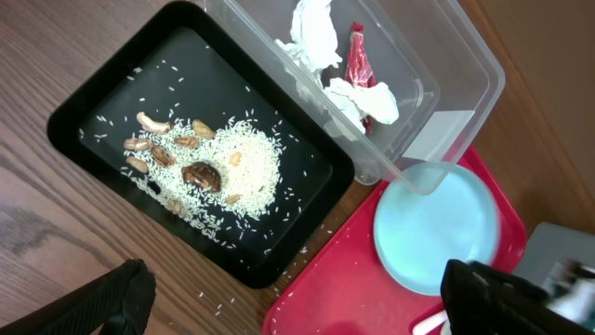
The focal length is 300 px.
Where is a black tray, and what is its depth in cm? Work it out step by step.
Location: (180, 38)
Endpoints: (110, 60), (298, 248)
Apparent span = √((298 - 110)² + (248 - 60)²) = 266 px
Physical span ≈ 27.3 cm
Distance from the camera = focal length × physical span / apparent span = 300 × 27.3 / 266 = 30.8 cm
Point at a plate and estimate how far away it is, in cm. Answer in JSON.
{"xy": [437, 227], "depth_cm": 45.6}
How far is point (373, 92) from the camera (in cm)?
36.2
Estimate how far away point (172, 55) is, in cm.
31.9
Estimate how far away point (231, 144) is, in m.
0.343
